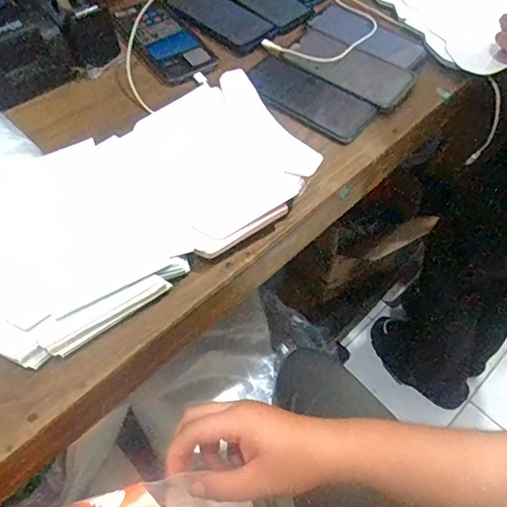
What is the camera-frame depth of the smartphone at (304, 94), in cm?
60.0
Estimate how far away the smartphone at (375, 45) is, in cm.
67.3
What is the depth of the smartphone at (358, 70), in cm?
62.9
